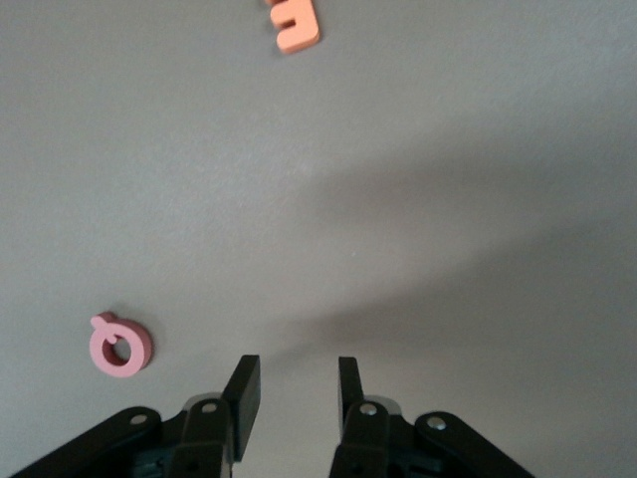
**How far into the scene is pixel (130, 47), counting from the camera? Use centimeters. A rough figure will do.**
19 centimeters

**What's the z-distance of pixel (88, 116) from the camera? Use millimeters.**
202 millimeters

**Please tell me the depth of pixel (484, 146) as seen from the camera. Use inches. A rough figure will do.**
7 inches

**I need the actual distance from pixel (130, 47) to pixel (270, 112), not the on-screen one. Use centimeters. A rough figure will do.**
8 centimeters

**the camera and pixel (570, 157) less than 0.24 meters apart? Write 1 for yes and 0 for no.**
1

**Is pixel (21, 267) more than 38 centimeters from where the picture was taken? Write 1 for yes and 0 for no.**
0

